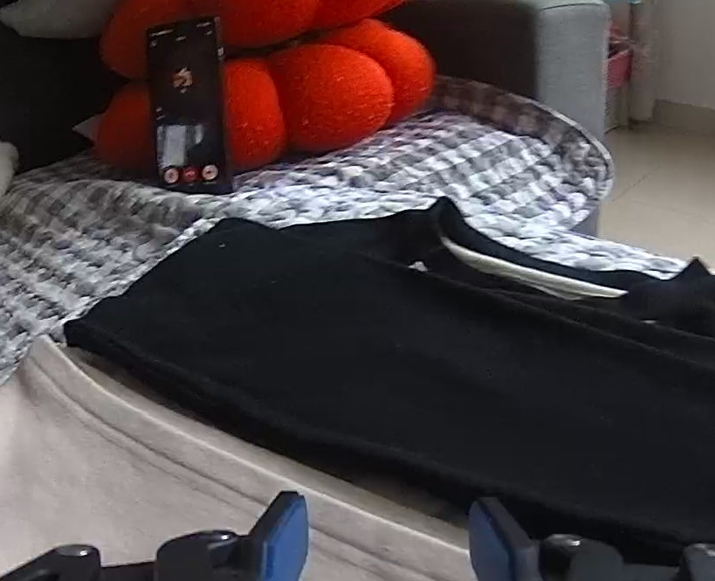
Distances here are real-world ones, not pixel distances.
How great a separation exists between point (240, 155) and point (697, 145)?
5.611 ft

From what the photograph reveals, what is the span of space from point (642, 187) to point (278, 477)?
1.561 metres

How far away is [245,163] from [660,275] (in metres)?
0.380

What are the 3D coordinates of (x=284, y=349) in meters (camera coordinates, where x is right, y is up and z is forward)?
(-0.032, -0.026, 0.284)

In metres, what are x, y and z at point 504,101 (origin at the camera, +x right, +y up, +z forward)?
(0.160, 0.211, 0.686)

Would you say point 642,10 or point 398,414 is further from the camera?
point 642,10

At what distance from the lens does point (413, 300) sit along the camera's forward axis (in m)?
0.308

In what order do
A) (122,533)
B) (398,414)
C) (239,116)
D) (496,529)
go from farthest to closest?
(239,116) → (398,414) → (122,533) → (496,529)

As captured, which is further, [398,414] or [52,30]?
[52,30]

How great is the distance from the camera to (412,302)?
1.003ft

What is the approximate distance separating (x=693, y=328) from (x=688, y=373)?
39 millimetres

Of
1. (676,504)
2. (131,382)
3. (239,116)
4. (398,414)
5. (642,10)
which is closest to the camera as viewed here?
(676,504)

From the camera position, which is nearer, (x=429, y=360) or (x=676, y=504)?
(x=676, y=504)

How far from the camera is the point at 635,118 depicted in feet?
6.374

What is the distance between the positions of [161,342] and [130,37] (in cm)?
41.6

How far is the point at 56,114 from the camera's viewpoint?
758mm

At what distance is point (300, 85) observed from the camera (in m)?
0.581

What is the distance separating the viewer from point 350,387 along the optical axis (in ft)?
0.842

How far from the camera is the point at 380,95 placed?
0.605 m

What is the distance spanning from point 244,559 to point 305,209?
1.179 ft

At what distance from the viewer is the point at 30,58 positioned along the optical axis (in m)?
0.729

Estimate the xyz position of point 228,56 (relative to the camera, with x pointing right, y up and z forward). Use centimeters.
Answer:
(-12.7, 23.1, 60.2)

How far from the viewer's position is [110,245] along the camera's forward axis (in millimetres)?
493
